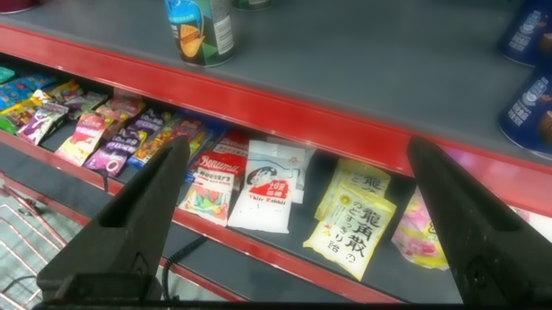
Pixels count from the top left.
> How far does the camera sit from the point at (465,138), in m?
0.231 meters
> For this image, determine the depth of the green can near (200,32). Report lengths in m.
0.276 meters
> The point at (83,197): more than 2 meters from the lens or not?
No
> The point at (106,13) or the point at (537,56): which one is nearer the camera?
The point at (537,56)
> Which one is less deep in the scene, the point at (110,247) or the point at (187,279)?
The point at (110,247)
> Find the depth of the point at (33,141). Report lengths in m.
0.837 meters
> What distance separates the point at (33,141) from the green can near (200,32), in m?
0.853 meters
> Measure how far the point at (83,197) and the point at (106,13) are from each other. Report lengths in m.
0.985 meters
